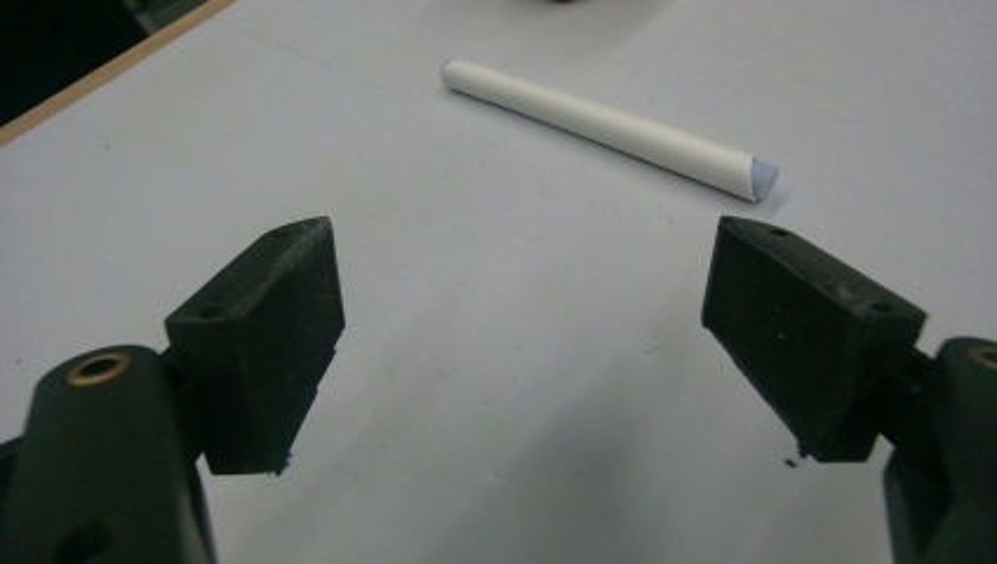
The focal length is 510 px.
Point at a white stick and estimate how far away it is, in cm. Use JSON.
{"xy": [605, 121], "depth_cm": 18.0}
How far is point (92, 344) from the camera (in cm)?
18.7
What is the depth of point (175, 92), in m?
0.297
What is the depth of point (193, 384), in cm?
7.1
